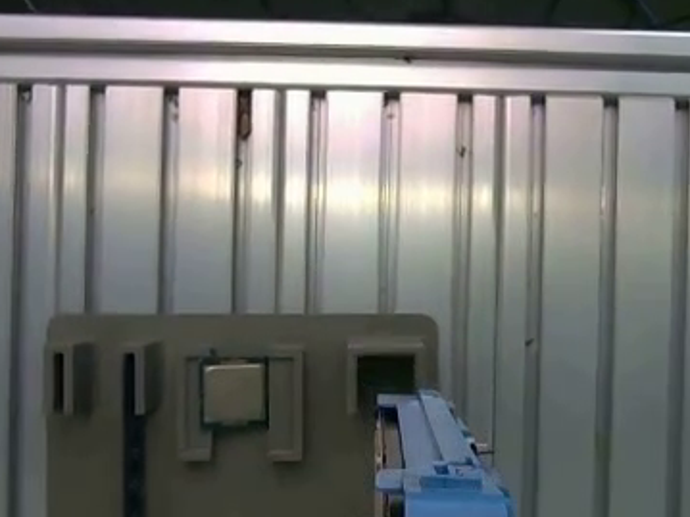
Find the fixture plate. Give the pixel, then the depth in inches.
243,479, 15.9 inches

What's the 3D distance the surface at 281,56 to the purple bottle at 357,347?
This image doesn't seem to have a purple bottle in it.

